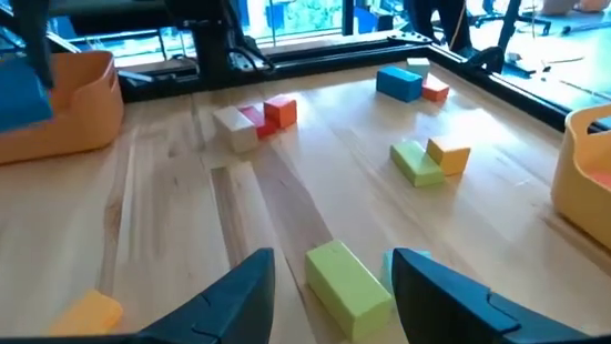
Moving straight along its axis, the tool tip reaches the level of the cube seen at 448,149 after 24.7 cm.
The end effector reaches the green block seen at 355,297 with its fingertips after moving 2.0 cm right, 7.6 cm down and 8.9 cm forward.
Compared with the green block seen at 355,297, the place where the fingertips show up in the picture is higher.
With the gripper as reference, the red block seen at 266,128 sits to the left.
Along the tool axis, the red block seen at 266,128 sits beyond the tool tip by 34.3 cm.
